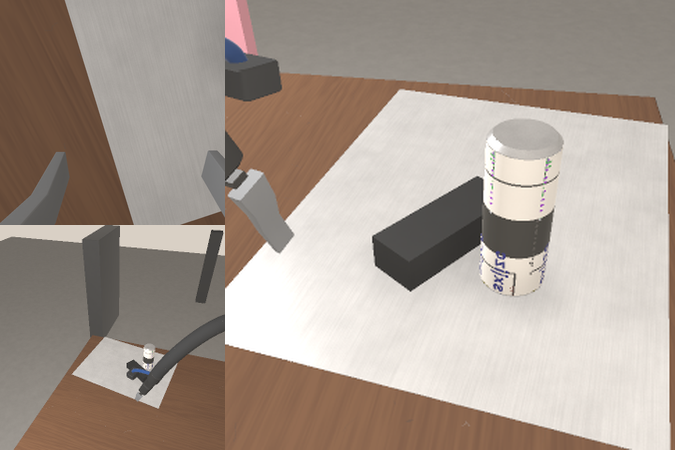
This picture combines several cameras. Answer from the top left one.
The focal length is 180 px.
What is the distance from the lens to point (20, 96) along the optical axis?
0.132 metres

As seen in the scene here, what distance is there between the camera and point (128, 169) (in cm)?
14.3

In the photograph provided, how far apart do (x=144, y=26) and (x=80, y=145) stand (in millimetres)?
102

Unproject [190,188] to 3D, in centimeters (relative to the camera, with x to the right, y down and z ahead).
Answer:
(6.4, 6.3, 14.8)

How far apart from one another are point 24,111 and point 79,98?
4.1 cm

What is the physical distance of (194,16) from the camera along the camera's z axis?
0.441 feet

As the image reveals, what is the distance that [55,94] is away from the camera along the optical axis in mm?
134

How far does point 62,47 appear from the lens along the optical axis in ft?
0.429

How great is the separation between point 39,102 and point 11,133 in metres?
0.031

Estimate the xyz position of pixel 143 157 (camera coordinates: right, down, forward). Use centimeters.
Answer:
(2.4, 3.6, 14.3)

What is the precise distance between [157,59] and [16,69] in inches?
4.11

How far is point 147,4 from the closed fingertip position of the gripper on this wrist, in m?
0.113

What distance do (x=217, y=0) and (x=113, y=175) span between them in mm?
156

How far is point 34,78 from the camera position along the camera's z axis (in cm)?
13.2

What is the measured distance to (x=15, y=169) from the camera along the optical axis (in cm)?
13.7

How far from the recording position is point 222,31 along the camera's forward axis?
13.7 centimetres

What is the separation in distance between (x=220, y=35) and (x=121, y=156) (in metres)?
0.120

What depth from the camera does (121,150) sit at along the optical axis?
0.141m

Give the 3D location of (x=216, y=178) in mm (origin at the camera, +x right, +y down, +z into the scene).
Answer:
(51, 32, 87)
